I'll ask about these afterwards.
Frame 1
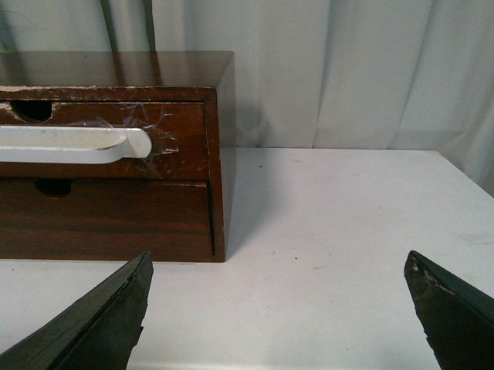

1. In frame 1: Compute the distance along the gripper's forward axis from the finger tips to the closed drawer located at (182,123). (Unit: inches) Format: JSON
{"answer_in": 7.8}
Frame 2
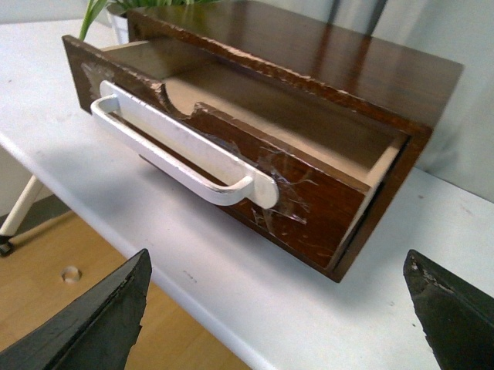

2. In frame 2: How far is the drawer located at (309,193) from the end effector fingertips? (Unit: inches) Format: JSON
{"answer_in": 4.3}
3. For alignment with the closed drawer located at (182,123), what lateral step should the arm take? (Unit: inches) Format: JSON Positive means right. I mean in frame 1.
{"right_in": -2.7}
